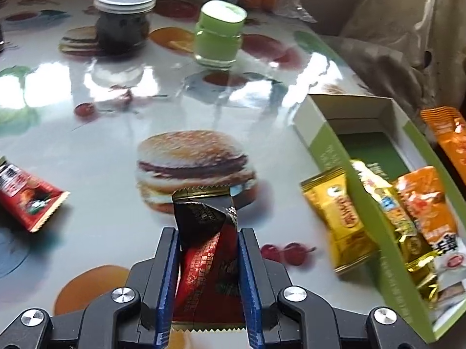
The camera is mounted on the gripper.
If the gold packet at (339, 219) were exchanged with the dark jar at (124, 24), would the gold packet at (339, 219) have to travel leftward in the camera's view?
Yes.
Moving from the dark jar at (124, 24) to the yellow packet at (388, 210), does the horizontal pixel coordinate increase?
Yes.
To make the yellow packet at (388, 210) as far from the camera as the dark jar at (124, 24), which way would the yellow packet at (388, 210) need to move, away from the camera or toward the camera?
Away from the camera.
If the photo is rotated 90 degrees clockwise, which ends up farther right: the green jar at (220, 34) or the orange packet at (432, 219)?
The green jar.
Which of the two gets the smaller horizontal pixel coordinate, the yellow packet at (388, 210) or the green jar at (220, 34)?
The green jar.
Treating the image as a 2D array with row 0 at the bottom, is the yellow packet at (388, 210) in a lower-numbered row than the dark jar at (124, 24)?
Yes.
